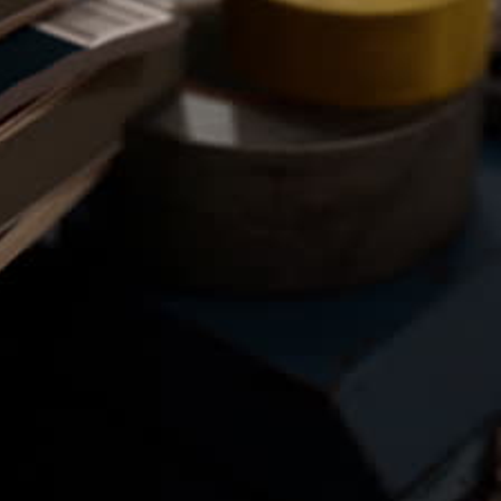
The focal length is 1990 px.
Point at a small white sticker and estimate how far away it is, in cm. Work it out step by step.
Position in the image: (104, 19)
Endpoints: (39, 27), (168, 12)
Span in the image = √((168 - 39)² + (27 - 12)²) = 130 px
Actual span ≈ 5.6 cm
Depth = focal length · actual span / span in the image = 1990 · 5.6 / 130 = 85.7 cm
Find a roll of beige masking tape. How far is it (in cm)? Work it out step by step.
Position in the image: (358, 10)
Endpoints: (224, 3), (490, 16)
Span in the image = √((490 - 224)² + (16 - 3)²) = 266 px
Actual span ≈ 11.9 cm
Depth = focal length · actual span / span in the image = 1990 · 11.9 / 266 = 89.0 cm
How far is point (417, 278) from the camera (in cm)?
90.6
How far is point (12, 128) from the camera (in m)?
0.804
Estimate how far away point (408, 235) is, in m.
0.901
